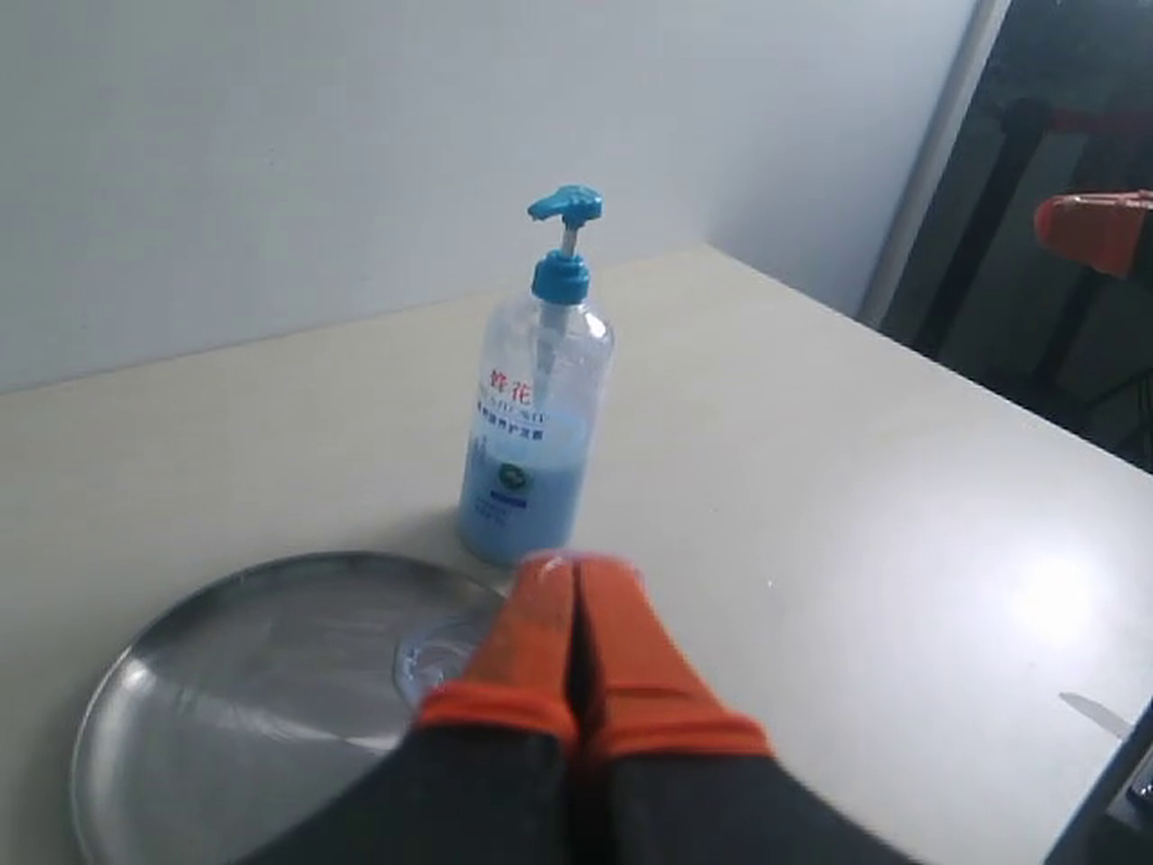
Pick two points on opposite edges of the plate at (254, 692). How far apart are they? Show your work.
Actual size ~ 23.6 cm
Edge pixels: (76, 835), (435, 566)
Apparent size = sqrt((435 - 76)**2 + (835 - 566)**2) = 449 px
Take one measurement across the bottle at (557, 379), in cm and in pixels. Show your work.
Actual size ~ 7.6 cm
Edge pixels: (482, 363), (600, 389)
Apparent size = sqrt((600 - 482)**2 + (389 - 363)**2) = 121 px
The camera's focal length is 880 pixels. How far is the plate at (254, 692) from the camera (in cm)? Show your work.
Depth = focal length * actual size / apparent size = 880 * 23.6 / 449 = 46.3 cm
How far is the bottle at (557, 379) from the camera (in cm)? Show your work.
Depth = focal length * actual size / apparent size = 880 * 7.6 / 121 = 55.3 cm
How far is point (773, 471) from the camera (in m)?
0.761
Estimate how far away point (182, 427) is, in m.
0.687
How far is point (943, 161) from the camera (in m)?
1.429
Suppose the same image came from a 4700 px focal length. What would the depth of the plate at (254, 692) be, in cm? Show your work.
Depth = focal length * actual size / apparent size = 4700 * 23.6 / 449 = 247.0 cm
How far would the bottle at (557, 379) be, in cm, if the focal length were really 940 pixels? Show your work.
Depth = focal length * actual size / apparent size = 940 * 7.6 / 121 = 59.0 cm
